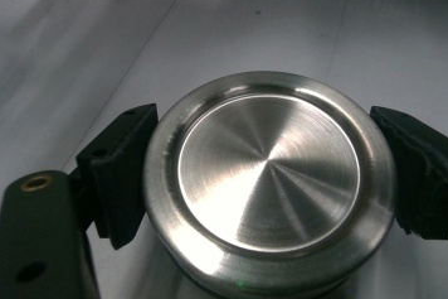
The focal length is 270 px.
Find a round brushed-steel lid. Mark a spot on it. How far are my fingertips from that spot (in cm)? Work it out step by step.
Where the fingertips would meet: pixel (257, 135), depth ~ 10.8 cm
Round brushed-steel lid: pixel (268, 179), depth ~ 7.5 cm
Ahead = object depth - fingertip depth = 7.5 - 10.8 = -3.3 cm
Right of the fingertips ~ 0.2 cm
Down from the fingertips ~ 1.3 cm
Straight-line distance = sqrt(ahead**2 + right**2 + down**2) = sqrt((-3.3)**2 + 0.2**2 + 1.3**2) = 3.6 cm
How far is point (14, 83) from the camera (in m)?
0.129
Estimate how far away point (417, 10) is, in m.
0.150
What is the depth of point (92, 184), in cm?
7.4
